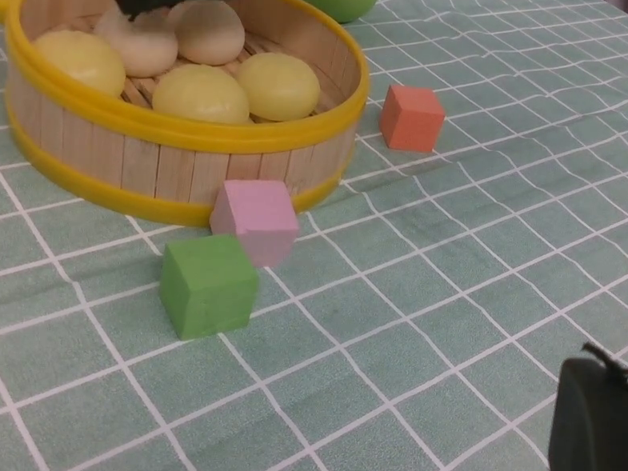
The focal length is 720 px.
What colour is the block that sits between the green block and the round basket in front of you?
Pink
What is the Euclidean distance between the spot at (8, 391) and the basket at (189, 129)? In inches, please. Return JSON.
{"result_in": 5.9}
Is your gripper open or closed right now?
My gripper is open.
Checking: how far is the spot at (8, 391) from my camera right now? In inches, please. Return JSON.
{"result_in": 12.0}
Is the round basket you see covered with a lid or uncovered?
Uncovered, with no lid
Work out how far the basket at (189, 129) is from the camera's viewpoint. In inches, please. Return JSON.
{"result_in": 14.6}
